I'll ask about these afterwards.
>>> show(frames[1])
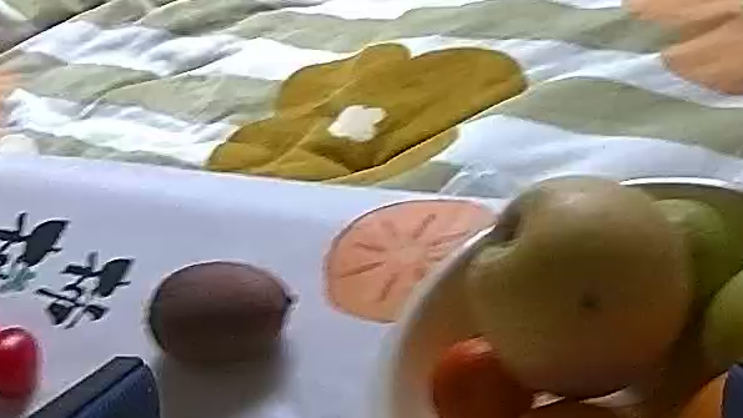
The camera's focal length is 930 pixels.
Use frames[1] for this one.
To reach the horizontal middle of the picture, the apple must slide left.
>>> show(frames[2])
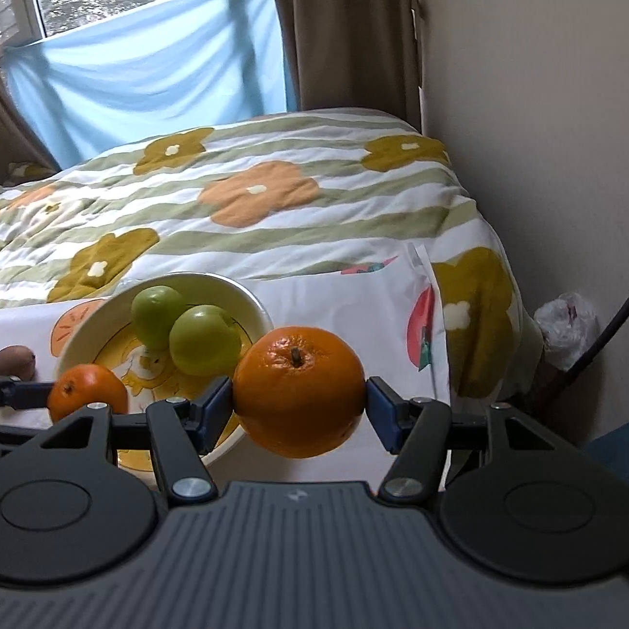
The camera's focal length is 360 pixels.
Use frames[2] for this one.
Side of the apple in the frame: left.
